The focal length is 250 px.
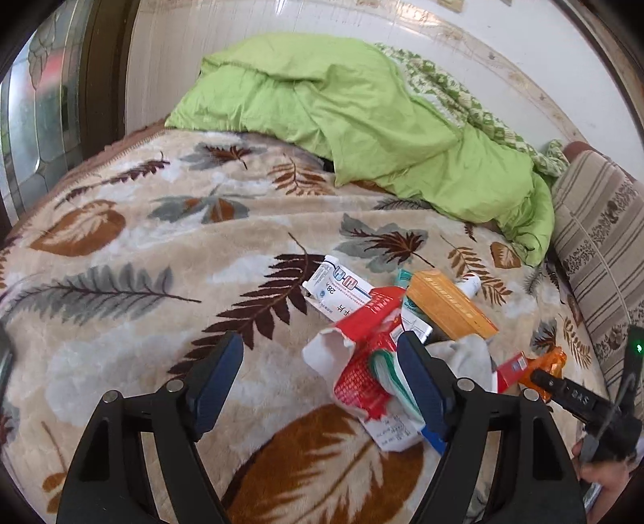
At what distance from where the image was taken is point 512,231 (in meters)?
0.556

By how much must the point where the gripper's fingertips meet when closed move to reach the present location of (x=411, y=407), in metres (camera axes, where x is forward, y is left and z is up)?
(-0.011, -0.052, -0.045)

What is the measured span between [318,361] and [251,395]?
0.214ft

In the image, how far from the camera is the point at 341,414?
16.1 cm

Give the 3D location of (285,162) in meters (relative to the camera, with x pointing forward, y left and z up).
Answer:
(0.439, 0.068, 0.202)

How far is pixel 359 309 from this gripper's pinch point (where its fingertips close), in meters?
0.027

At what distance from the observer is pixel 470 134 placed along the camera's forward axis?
494 mm

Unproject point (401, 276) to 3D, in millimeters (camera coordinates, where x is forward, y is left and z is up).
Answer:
(269, -91, -9)

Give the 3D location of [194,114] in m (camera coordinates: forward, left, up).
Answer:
(0.440, 0.296, 0.358)

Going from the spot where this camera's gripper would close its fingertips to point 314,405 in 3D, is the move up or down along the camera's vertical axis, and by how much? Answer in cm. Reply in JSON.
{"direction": "down", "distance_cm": 6.5}

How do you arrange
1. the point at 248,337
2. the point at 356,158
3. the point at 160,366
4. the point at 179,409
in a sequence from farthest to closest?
1. the point at 356,158
2. the point at 248,337
3. the point at 160,366
4. the point at 179,409

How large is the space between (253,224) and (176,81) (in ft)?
2.826

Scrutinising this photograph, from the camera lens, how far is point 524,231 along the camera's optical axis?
19.86 inches

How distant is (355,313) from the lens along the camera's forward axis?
13.8cm

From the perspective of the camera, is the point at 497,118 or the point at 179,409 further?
the point at 497,118

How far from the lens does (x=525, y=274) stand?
426 mm

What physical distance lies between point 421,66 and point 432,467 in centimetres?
87.0

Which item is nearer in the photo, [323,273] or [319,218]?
[323,273]

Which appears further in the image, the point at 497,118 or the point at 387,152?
the point at 497,118

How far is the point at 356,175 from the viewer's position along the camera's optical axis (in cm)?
43.9

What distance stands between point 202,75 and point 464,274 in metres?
0.787

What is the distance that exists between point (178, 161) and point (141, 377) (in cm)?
38.4

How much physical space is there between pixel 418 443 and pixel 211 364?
0.565 ft

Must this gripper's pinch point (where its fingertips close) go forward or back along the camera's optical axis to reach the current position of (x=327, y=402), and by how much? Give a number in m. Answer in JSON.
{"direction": "forward", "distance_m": 0.035}

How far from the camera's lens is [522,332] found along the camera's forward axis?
0.271 meters

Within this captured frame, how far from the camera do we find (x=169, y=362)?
148 millimetres

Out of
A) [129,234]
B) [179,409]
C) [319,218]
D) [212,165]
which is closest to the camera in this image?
[179,409]
